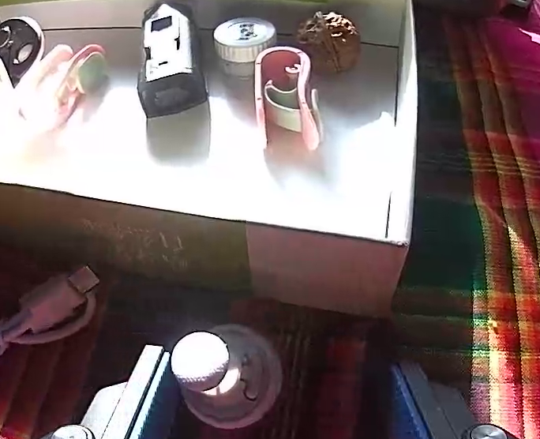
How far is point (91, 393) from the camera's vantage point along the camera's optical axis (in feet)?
0.399

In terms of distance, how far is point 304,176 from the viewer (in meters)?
0.167

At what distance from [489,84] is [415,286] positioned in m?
0.118

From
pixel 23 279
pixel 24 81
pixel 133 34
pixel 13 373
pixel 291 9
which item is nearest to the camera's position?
pixel 13 373

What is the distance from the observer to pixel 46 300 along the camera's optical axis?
13.2cm

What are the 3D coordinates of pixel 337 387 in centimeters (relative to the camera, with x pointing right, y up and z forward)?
(1.8, -4.4, 12.2)

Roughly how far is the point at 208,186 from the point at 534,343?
0.385 feet

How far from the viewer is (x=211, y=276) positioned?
132 millimetres

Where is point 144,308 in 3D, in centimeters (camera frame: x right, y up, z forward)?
(-3.7, -2.6, 13.8)

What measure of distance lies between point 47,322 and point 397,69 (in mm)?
174

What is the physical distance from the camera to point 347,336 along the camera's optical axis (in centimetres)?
13.1

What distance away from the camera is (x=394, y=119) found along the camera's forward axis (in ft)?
0.602

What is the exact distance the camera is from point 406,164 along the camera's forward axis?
0.128 meters

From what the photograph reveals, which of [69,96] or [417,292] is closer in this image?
[417,292]

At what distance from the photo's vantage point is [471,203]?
15.8 cm

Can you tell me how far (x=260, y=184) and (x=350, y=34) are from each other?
7.8cm

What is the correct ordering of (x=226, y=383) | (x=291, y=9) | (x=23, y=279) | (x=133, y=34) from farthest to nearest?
(x=133, y=34) → (x=291, y=9) → (x=23, y=279) → (x=226, y=383)

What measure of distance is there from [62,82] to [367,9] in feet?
0.455

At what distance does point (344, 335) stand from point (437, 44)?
165 millimetres

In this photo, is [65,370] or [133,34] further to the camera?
[133,34]

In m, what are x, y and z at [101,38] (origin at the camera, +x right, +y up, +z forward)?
(-0.089, 0.096, 0.235)

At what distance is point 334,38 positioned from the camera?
187 mm

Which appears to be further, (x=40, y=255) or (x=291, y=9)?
(x=291, y=9)
